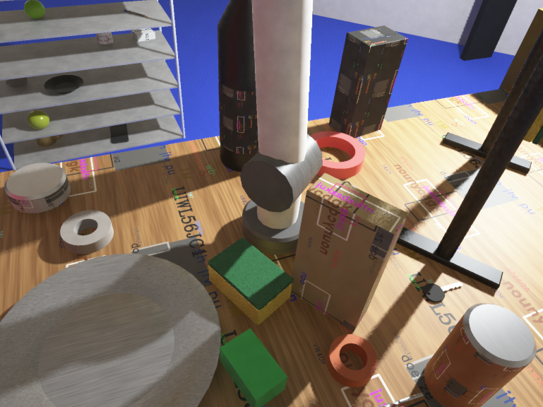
depth of the point at (x=85, y=309)
Tell me briefly. The depth is 50.3 centimeters.
What distance is the key at (x=438, y=291) from the camera at? Tell me briefly. 56.1 centimeters.
Relative to the camera, is the can at (x=479, y=357) farther off than the point at (x=255, y=93)? (yes/no) No.
In terms of depth, which comes first from the camera: the point at (x=409, y=124) or the point at (x=506, y=235)? Tell me briefly. Looks like the point at (x=506, y=235).
Does the point at (x=273, y=47) lie beyond 30 centimeters of the camera? (yes/no) Yes.
From this vantage point, how far off is the point at (x=484, y=400)? Tell me briefly. I'd estimate 42.3 centimeters.
how far is it the can at (x=479, y=357) to the key at (x=438, y=291)
Tell me briefly. It comes to 18.7 centimeters.
Find the depth of the point at (x=314, y=215). Tell me briefly. Its depth is about 43.5 centimeters.
